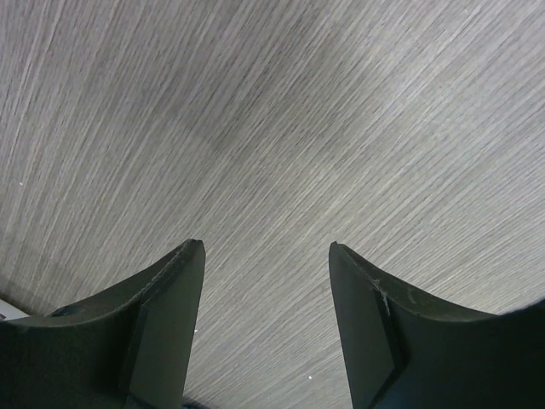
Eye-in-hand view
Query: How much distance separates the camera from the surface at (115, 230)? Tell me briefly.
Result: The estimated depth of the surface at (115, 230) from the camera is 9.0 in.
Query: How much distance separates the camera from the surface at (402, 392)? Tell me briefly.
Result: The estimated depth of the surface at (402, 392) from the camera is 2.8 in.
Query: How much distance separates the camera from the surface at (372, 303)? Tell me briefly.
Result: The estimated depth of the surface at (372, 303) from the camera is 3.4 in.
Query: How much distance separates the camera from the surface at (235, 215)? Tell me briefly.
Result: The estimated depth of the surface at (235, 215) from the camera is 8.2 in.
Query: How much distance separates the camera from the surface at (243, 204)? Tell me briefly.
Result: The estimated depth of the surface at (243, 204) from the camera is 8.1 in.
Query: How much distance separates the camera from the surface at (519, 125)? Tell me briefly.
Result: The estimated depth of the surface at (519, 125) from the camera is 6.3 in.
